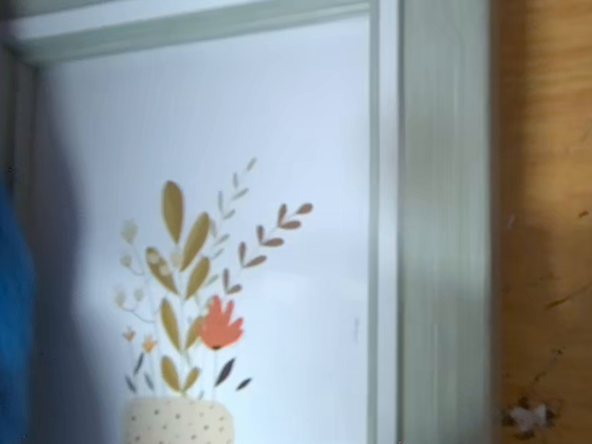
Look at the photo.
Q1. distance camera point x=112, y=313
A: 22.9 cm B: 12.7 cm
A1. B

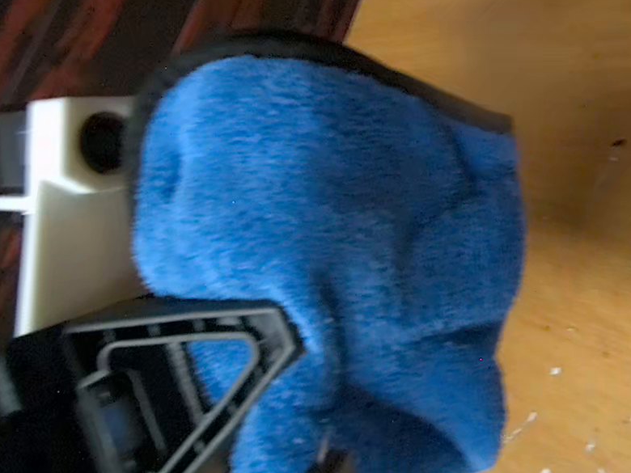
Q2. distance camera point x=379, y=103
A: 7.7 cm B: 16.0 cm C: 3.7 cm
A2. B

